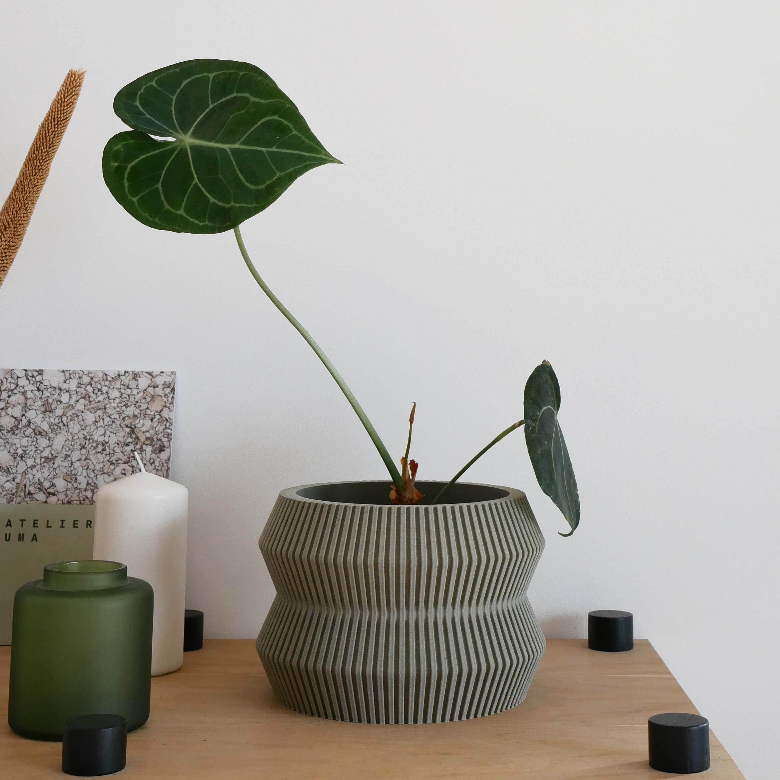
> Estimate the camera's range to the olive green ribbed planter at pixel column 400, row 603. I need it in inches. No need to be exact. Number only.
28
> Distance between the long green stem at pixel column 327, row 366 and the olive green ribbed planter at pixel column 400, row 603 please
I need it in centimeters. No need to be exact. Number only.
15
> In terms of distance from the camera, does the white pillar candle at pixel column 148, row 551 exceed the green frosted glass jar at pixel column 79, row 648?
yes
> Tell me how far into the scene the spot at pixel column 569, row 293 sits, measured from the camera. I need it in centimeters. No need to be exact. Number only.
93
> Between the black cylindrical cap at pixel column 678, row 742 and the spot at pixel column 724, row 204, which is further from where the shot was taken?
spot at pixel column 724, row 204
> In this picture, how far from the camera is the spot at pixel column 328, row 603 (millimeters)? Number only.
728
